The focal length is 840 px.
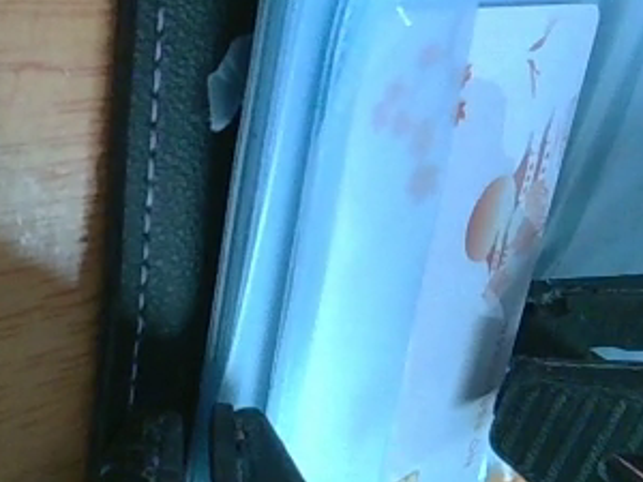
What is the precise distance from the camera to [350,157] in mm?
91

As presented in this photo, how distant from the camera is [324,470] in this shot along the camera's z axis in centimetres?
11.3

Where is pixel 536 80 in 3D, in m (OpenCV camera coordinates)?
(0.029, -0.022, 0.116)

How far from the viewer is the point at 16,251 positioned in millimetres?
77

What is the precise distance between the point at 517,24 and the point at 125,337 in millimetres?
62

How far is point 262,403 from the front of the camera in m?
0.100

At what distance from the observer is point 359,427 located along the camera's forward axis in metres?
0.115

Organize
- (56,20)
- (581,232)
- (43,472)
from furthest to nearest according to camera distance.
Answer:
(581,232) → (43,472) → (56,20)

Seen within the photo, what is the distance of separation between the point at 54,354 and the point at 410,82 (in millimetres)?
48

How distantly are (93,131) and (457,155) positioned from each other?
0.158 feet

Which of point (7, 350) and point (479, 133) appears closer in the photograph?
point (7, 350)

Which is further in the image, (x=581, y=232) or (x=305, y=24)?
(x=581, y=232)

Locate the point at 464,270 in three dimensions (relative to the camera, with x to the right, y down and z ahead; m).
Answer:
(0.019, 0.004, 0.121)

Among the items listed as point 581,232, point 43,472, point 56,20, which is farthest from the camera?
point 581,232

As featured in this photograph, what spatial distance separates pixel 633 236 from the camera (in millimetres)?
167

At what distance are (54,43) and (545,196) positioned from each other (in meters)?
0.084

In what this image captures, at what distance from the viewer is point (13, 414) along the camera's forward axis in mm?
85

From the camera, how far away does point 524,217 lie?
12.9 centimetres

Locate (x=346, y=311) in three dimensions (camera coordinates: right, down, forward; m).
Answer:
(0.003, 0.008, 0.102)

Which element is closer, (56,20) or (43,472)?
(56,20)

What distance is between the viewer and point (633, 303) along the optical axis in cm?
14.7

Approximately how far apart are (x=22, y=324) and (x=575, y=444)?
0.082m

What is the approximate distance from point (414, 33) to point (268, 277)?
31 millimetres
